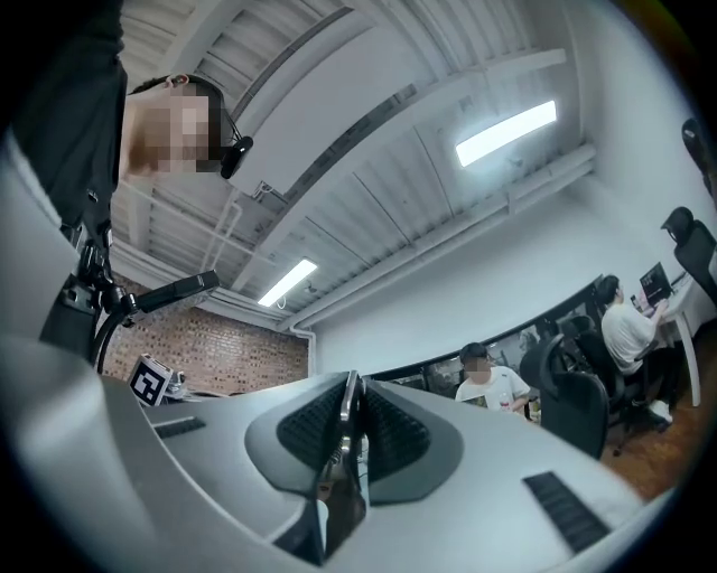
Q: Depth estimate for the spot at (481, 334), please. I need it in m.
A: 1.58 metres
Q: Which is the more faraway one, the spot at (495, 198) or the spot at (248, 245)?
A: the spot at (248, 245)
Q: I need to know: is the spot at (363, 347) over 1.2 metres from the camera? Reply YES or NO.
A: YES
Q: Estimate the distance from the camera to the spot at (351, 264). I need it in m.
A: 2.51 metres
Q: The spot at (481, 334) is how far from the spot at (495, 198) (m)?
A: 1.43 metres
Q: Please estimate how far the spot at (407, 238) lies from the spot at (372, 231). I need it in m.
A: 0.52 metres
